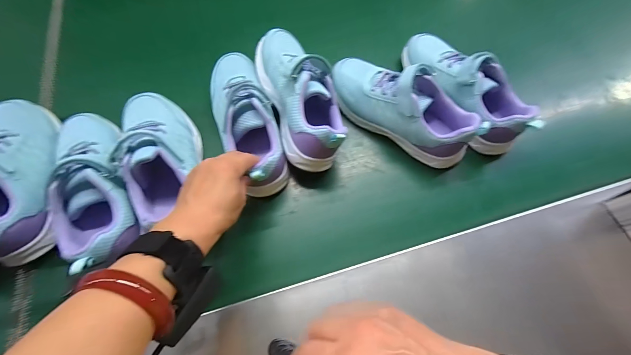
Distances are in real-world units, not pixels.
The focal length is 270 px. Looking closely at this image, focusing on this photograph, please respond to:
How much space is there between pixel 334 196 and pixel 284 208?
7.5cm

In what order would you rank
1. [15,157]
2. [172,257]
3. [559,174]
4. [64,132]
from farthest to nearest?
[559,174] → [64,132] → [15,157] → [172,257]

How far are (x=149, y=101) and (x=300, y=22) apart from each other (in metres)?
0.738

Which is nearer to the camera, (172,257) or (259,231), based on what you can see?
(172,257)

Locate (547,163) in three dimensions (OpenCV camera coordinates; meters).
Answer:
(0.364, -0.022, 0.429)

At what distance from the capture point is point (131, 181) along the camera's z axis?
0.329m

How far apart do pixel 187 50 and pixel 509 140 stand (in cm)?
88.4

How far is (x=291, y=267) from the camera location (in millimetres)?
383

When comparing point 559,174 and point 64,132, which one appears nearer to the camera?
point 64,132

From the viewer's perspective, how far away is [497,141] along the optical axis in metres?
0.407

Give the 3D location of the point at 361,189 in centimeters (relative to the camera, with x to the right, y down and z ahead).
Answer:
(6.9, 1.7, 41.1)

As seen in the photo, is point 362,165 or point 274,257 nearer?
point 274,257

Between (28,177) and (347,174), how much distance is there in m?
0.419

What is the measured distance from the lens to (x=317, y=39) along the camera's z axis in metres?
0.997

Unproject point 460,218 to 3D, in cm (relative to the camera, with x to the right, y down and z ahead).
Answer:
(21.1, 5.9, 39.8)

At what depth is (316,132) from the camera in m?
0.342

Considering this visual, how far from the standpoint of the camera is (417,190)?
41.8cm

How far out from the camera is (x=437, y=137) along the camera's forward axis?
375 millimetres

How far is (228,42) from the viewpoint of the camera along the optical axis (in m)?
0.948

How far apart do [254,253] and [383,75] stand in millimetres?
320

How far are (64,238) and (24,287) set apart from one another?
0.391ft

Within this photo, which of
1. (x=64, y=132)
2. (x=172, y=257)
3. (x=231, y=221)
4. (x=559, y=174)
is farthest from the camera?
(x=559, y=174)

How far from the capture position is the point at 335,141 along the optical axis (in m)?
0.337
